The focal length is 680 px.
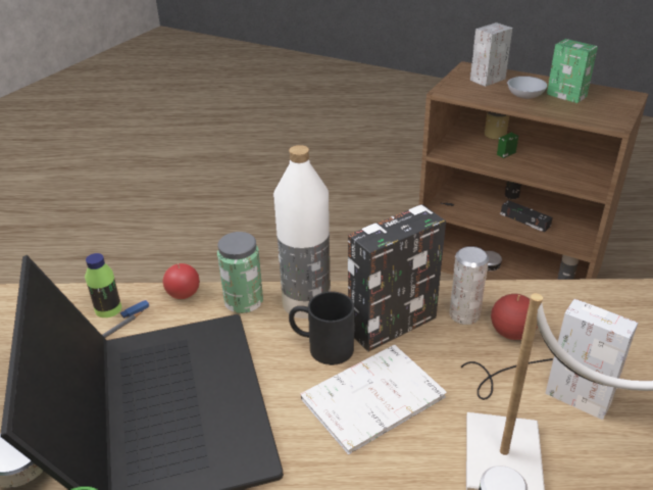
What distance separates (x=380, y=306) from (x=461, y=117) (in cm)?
158.8

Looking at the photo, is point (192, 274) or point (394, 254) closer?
point (394, 254)

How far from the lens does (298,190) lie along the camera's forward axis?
1.06 metres

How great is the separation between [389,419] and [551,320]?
1.219ft

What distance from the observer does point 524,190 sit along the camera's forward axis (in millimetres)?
2544

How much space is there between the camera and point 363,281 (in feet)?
3.48

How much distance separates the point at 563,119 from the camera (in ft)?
6.62

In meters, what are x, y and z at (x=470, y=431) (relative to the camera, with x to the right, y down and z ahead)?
(0.207, 0.267, 0.983)

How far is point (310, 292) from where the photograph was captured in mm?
1171

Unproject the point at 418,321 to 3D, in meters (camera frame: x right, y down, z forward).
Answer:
(0.158, 0.130, 1.173)

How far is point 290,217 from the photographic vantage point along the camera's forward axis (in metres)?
1.08

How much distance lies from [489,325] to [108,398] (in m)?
0.64

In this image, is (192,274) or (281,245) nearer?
(281,245)

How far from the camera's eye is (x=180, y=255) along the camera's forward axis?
8.719ft

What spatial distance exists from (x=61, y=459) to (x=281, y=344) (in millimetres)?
416

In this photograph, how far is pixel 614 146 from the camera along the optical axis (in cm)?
229.1
